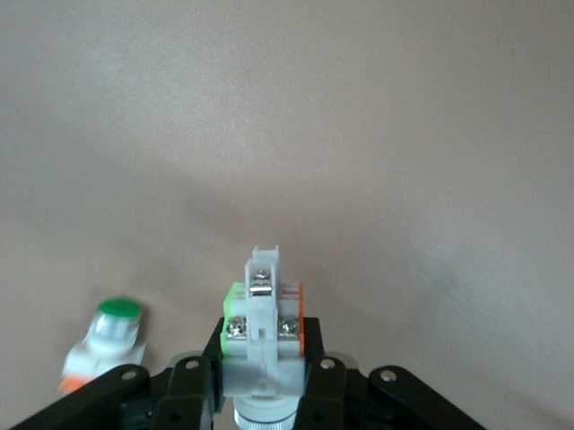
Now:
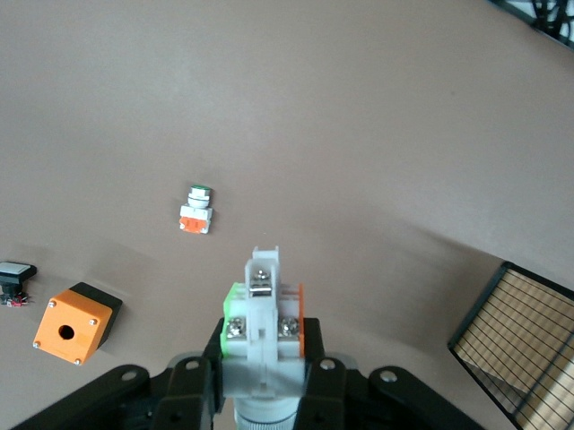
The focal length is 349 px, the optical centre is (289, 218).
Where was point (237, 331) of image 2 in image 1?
moved
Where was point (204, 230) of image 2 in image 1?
hidden
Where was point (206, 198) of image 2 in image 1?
[130, 337]
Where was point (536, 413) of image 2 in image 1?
out of view
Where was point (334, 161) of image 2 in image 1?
[408, 276]
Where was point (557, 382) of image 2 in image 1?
out of view
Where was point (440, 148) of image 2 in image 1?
out of view
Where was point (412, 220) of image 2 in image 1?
[538, 399]
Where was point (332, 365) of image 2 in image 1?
on the gripper
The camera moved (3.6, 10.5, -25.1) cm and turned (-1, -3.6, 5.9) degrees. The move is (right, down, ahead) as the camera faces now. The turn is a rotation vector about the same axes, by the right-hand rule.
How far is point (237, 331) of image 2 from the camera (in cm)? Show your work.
Match in image 1: it moved, so can't triangulate
Depth by eye ≈ 13.2 cm
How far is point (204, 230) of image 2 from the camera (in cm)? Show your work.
Match in image 1: hidden, so can't triangulate
Depth by eye ≈ 47.5 cm
